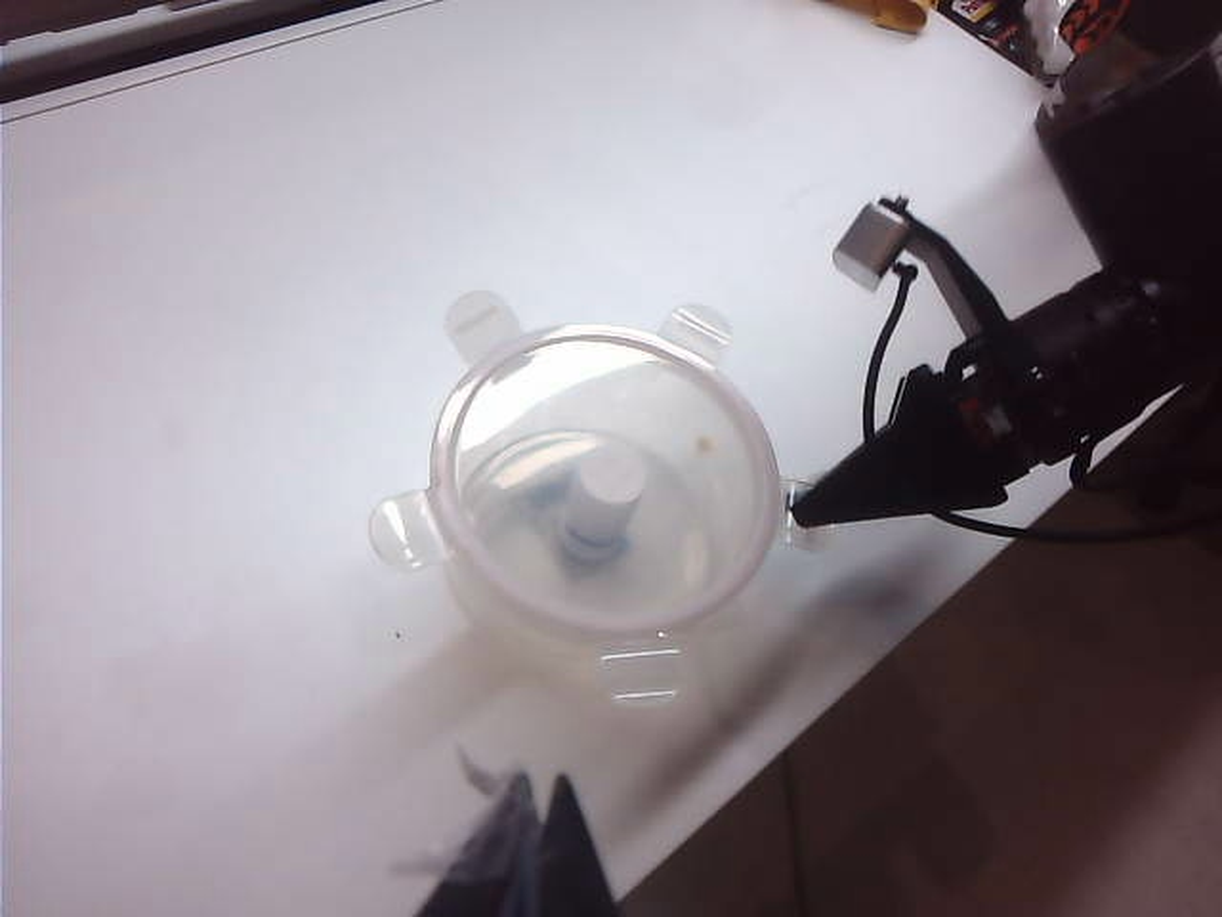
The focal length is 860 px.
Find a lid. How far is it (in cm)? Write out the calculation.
Position in the image: (604, 469)
Endpoints: (434, 504), (772, 454)
Apparent size = √((772 - 434)² + (504 - 454)²) = 342 px
True size ≈ 15.7 cm
Depth = focal length × true size / apparent size = 860 × 15.7 / 342 = 39.5 cm
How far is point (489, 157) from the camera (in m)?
0.577
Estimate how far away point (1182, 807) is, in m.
1.259
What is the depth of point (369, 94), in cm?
58.3
